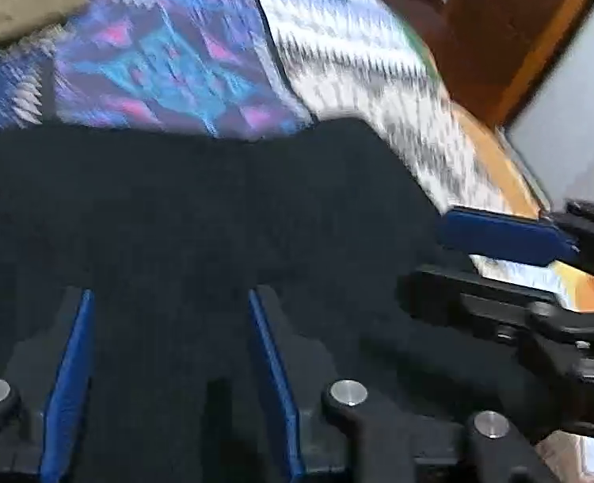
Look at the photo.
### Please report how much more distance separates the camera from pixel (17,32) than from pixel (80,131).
112 mm.

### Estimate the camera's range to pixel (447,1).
2242 mm.

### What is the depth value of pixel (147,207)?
207 mm.

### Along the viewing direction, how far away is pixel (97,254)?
185 mm.

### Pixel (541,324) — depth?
130 mm.

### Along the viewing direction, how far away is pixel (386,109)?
470 mm.

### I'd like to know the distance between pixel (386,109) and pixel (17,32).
356 mm.

